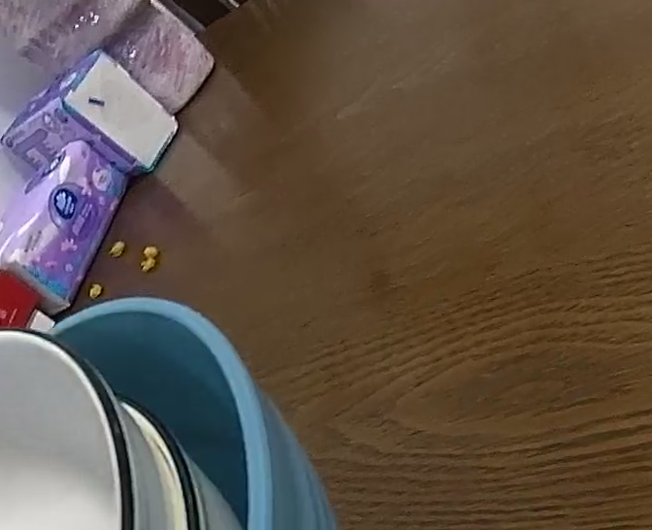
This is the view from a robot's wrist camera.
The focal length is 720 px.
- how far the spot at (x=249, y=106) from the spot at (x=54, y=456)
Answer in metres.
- Around 0.428 metres, point to point.
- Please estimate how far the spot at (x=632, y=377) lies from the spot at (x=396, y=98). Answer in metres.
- roughly 0.246 metres
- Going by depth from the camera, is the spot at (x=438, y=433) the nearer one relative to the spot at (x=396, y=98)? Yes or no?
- yes
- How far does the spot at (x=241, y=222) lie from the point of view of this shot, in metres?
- 0.429 metres.
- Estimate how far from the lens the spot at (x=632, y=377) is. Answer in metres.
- 0.210 metres, roughly.
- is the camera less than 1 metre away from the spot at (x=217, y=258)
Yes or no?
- yes
